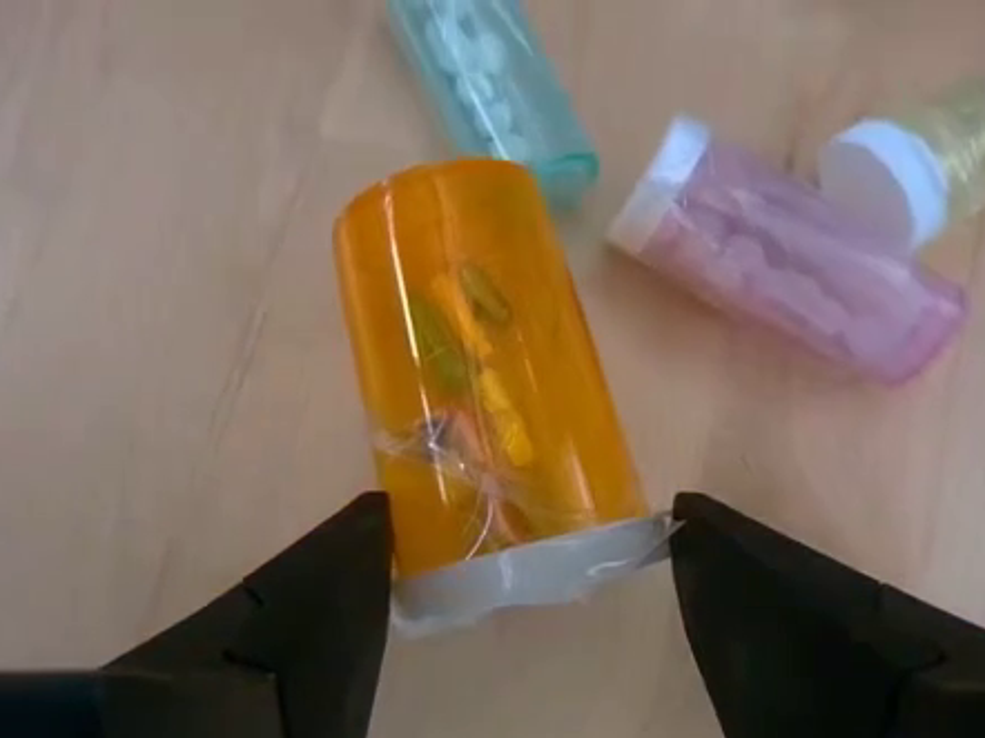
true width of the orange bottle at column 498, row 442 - 4 centimeters
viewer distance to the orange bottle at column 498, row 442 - 10 centimeters
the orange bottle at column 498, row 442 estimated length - 6 centimeters
